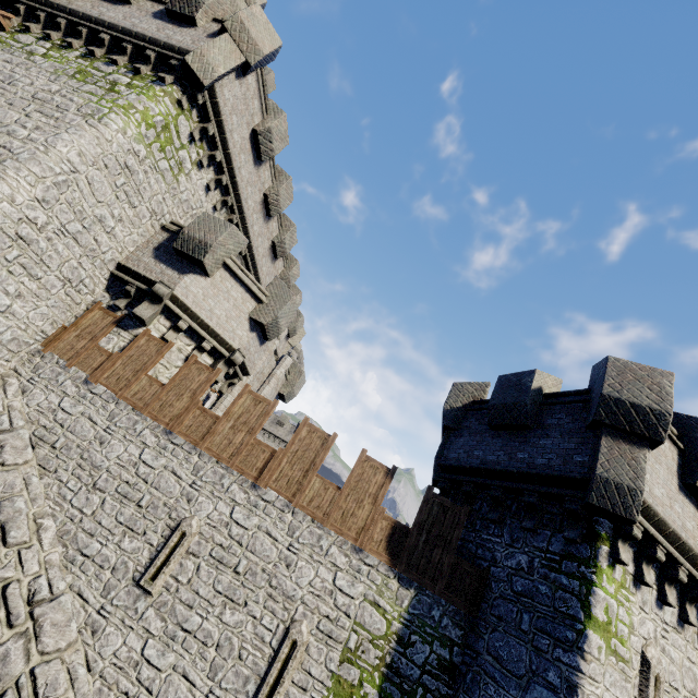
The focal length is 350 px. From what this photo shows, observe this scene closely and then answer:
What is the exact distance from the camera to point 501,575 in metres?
8.27

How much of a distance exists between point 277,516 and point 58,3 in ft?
61.5

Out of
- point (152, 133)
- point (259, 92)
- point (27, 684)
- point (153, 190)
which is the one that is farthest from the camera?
point (259, 92)

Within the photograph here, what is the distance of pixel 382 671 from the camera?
297 inches

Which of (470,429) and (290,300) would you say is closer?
(470,429)

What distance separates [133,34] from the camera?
1165cm

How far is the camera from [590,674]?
20.3 feet

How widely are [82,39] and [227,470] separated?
1524cm

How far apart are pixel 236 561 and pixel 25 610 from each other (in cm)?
435

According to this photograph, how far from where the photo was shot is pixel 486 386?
12742mm

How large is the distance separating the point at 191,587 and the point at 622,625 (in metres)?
9.12

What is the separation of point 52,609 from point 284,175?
17881 millimetres

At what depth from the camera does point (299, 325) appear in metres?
28.2

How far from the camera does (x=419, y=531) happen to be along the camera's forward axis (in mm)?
8922

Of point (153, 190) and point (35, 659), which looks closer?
point (35, 659)

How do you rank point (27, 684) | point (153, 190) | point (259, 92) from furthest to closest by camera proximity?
point (259, 92)
point (153, 190)
point (27, 684)

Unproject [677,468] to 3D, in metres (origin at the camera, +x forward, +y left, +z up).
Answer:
(8.43, -7.94, -2.88)

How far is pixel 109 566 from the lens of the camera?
816 cm

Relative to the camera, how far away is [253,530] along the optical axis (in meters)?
8.70

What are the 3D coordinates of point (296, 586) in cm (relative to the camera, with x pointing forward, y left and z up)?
(820, 124, -557)

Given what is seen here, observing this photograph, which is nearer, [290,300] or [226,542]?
[226,542]

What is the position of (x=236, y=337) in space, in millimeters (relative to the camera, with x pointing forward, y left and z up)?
(13102, 4238, 430)

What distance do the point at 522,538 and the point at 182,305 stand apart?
12.1 meters
